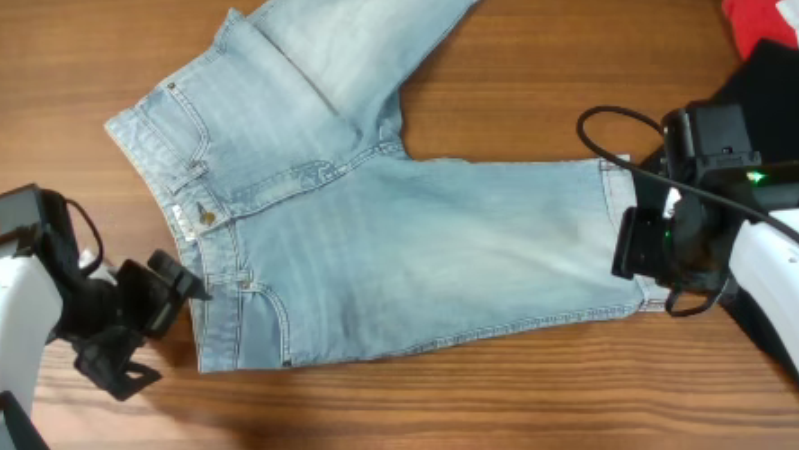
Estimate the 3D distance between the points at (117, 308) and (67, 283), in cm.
9.2
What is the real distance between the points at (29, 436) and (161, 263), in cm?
37.8
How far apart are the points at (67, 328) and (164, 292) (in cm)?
9.8
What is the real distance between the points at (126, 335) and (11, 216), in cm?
14.4
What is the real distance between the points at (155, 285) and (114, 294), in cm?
4.2
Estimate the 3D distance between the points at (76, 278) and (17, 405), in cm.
22.7
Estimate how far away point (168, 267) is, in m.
0.80
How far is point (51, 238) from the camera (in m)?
0.63
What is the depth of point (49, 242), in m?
0.63
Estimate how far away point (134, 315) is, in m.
0.75
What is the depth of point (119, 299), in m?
0.74
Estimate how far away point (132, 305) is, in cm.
75.5
